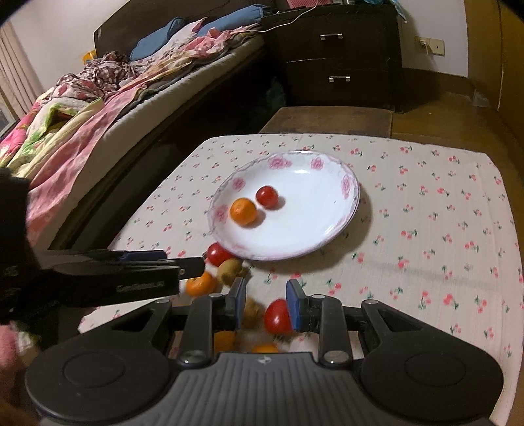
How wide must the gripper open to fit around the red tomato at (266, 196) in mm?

30

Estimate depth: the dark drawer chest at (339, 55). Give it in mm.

784

